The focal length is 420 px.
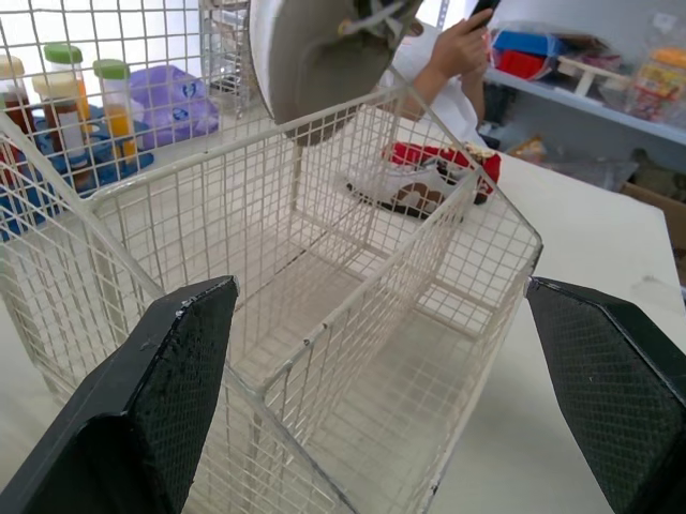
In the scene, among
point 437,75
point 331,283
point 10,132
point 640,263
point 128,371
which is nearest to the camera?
point 128,371

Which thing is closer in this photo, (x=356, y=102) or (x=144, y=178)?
(x=144, y=178)

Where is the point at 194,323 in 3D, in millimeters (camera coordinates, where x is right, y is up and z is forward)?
(-27, -12, 75)

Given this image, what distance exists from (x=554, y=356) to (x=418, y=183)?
0.415 metres

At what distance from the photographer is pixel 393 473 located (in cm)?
26.4

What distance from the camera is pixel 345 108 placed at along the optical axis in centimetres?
27.5

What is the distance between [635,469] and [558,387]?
0.079 ft

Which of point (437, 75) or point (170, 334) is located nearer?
point (170, 334)

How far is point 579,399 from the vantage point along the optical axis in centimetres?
7.9

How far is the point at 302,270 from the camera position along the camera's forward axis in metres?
0.391

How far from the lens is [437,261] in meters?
0.361

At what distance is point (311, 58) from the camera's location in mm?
253

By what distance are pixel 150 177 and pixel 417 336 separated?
266mm

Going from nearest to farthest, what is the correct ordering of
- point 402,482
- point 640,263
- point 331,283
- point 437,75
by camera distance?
point 402,482 < point 331,283 < point 640,263 < point 437,75

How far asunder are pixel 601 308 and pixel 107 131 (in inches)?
20.04

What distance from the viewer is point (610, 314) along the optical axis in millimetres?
71

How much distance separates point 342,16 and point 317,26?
0.049 ft

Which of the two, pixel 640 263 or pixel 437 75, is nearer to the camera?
pixel 640 263

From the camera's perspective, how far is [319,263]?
40.2cm

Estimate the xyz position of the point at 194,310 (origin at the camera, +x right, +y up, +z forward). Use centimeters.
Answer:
(-2.7, -0.9, 7.6)

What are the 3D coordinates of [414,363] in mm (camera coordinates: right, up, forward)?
(55, -84, 338)

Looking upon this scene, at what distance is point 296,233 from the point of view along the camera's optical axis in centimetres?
42.5

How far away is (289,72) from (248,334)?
0.189 metres
